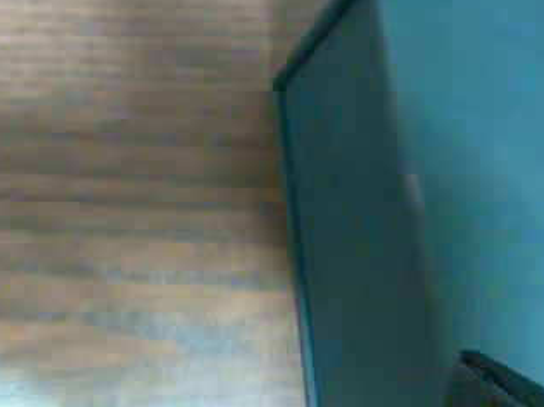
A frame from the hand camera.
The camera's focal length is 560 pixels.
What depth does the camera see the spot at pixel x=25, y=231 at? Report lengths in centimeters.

Depth: 17.2 centimeters.

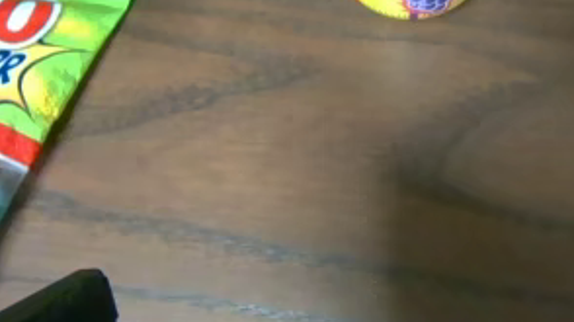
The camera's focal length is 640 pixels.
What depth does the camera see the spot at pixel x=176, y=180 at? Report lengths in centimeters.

Depth: 22.5 centimeters.

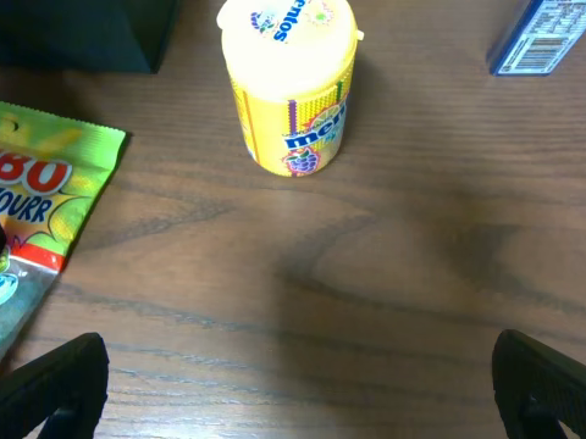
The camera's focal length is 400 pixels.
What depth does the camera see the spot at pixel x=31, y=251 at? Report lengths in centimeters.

Depth: 20.9 centimeters.

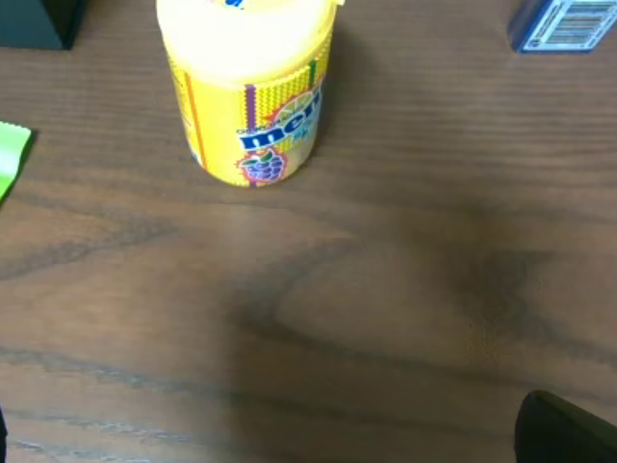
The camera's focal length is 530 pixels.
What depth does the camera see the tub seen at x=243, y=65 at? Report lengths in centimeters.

Depth: 15.6 centimeters.

